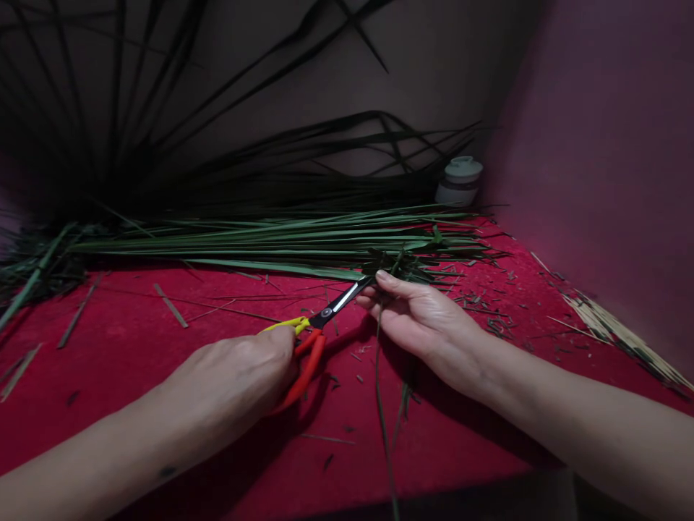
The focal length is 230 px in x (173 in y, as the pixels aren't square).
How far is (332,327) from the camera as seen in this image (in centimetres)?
26.2

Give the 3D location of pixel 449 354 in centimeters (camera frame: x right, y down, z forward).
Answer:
(7.7, 9.3, 16.3)

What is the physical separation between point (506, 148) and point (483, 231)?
0.18 metres

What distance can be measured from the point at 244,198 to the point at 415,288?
41.6cm

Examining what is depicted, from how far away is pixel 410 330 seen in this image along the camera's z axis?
0.19m

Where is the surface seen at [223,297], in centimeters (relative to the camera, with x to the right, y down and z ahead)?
(-15.6, 6.4, 31.8)

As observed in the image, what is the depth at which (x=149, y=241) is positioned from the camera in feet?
1.26

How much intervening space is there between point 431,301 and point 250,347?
14.3cm

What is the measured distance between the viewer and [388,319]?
0.723ft

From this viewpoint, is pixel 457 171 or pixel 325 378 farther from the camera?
pixel 457 171

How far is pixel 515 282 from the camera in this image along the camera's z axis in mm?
289

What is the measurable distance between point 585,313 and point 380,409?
10.71 inches

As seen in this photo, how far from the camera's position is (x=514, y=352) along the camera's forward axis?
0.513 feet

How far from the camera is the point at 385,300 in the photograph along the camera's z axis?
24.5 centimetres

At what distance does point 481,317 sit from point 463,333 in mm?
113

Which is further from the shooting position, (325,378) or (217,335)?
(217,335)

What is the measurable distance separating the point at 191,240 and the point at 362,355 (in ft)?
1.10

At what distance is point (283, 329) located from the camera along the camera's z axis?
8.16 inches

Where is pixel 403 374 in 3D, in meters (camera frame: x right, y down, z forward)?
(0.053, 0.142, 0.210)

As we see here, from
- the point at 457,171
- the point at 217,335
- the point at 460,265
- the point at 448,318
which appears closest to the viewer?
the point at 448,318

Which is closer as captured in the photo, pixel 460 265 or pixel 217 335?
pixel 217 335

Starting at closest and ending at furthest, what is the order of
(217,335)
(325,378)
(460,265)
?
(325,378) → (217,335) → (460,265)

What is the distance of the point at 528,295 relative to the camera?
10.66 inches
